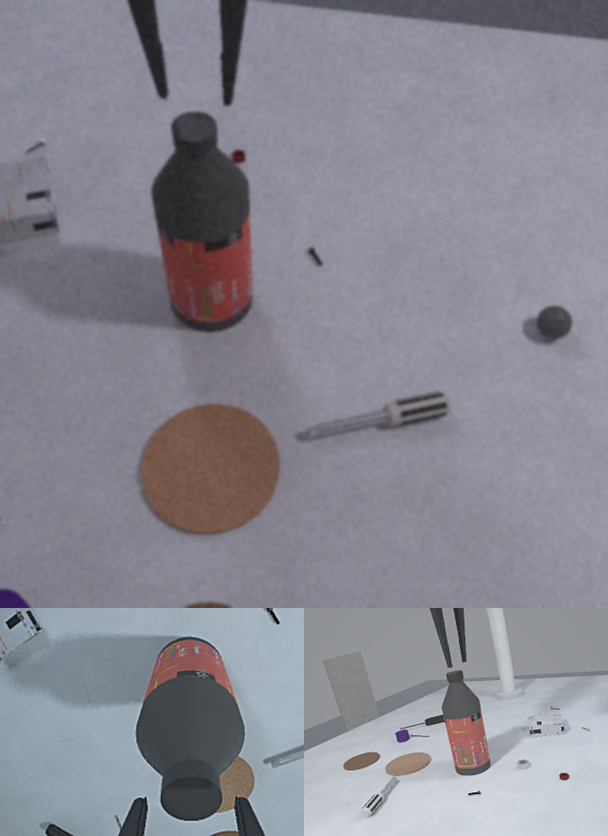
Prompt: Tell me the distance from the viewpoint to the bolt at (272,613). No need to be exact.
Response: about 261 millimeters

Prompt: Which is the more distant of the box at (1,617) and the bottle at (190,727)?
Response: the box

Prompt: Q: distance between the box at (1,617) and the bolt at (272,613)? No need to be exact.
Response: about 266 millimeters

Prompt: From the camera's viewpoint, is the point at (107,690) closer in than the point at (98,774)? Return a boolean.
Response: true

